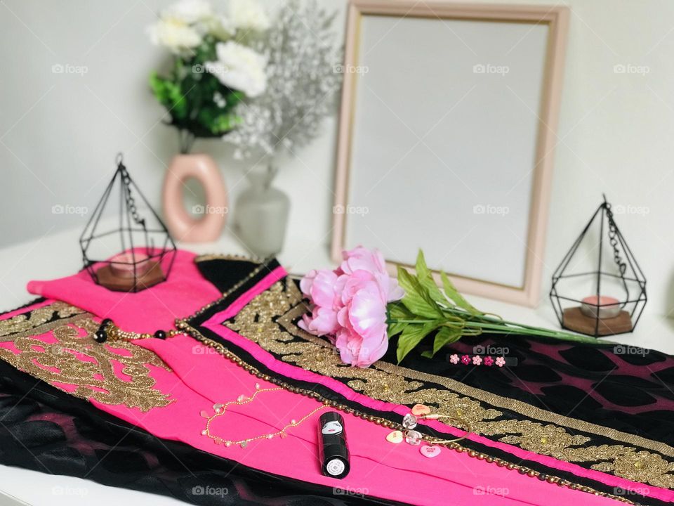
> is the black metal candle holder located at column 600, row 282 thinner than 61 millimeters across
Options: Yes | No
No
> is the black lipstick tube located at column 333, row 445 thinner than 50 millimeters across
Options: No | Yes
Yes
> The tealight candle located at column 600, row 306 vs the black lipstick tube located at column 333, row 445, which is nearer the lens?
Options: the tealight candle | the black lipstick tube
the black lipstick tube
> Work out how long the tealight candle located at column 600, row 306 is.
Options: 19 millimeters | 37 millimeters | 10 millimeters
37 millimeters
